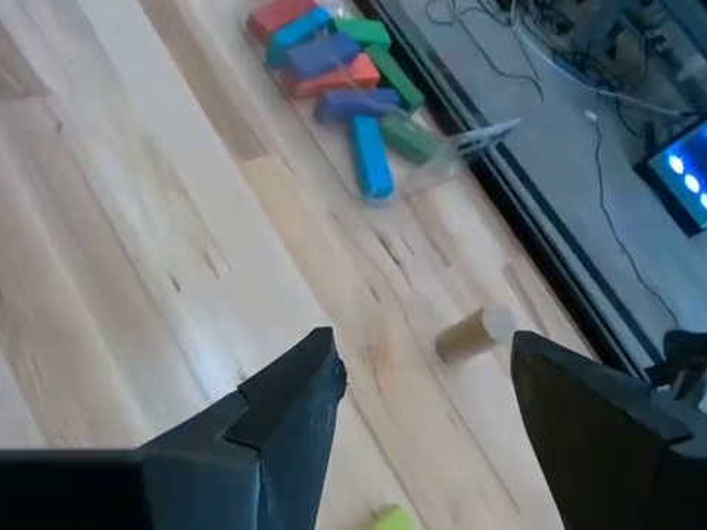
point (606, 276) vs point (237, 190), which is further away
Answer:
Point (606, 276)
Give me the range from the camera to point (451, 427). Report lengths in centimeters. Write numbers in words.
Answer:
Thirty-five centimetres
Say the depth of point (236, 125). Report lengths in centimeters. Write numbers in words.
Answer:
Thirty-nine centimetres
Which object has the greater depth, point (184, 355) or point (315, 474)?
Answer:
Point (184, 355)
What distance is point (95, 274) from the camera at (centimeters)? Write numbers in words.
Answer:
Thirty centimetres
